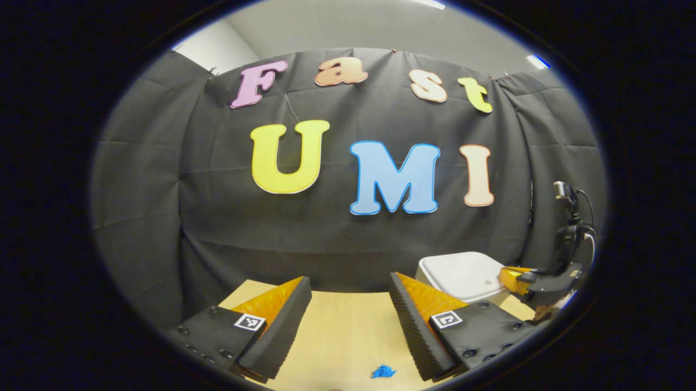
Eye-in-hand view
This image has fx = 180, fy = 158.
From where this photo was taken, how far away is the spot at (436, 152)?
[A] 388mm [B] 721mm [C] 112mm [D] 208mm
B
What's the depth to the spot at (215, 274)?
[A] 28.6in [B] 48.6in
A
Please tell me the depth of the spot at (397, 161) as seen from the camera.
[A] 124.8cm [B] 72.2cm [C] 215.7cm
B
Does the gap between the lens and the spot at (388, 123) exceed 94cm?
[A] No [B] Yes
A
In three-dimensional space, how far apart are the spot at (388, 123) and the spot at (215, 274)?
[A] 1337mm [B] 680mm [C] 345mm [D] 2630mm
A
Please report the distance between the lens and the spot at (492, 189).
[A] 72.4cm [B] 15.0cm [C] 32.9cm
A
